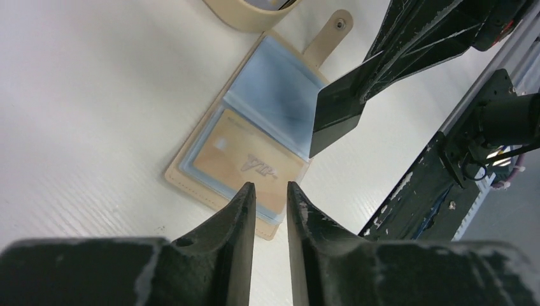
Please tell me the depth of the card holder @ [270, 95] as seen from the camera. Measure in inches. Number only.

9

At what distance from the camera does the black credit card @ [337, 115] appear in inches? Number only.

7

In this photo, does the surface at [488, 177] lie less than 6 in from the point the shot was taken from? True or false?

False.

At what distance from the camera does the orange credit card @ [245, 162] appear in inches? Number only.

9

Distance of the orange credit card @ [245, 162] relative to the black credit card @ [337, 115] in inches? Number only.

3

